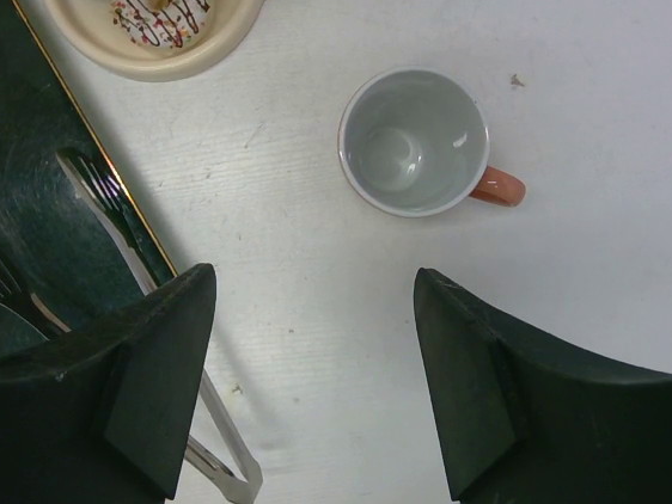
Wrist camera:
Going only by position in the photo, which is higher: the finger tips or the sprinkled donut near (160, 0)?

the sprinkled donut near (160, 0)

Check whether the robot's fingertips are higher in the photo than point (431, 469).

yes

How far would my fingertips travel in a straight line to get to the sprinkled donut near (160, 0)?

~10.4 in

